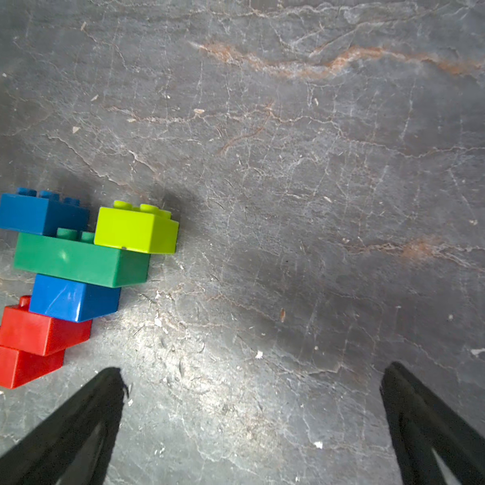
To center the gripper on the top blue brick @ x=33, y=214, go left or right? Use a full sentence.
Answer:
In the photo, the top blue brick @ x=33, y=214 is found to the left of the gripper.
How far ahead along the tool axis is the small lime-green square brick @ x=141, y=229 from the TCP? Use a full sentence.
Answer:
Only counting the approach direction, the small lime-green square brick @ x=141, y=229 is forward of the fingertip plane by 6.6 cm.
what's the side-to-side gap from the fingers to the small lime-green square brick @ x=141, y=229
Use a full sentence.
Answer:
Laterally, the small lime-green square brick @ x=141, y=229 lies away from the gripper tips by 5.8 cm left.
Compute the distance along the gripper's forward axis from the finger tips to the top blue brick @ x=33, y=214. Use a full sentence.
Answer:
In the gripper's forward direction, the gap from the tips to the top blue brick @ x=33, y=214 measures 7.8 cm.
How far is the top blue brick @ x=33, y=214 from the tool's pointing line, up or down, in the wrist camera image? Use a full sentence.
Answer:
From the hand camera's perspective, the top blue brick @ x=33, y=214 is offset from the gripper centerline by 2.9 cm up.
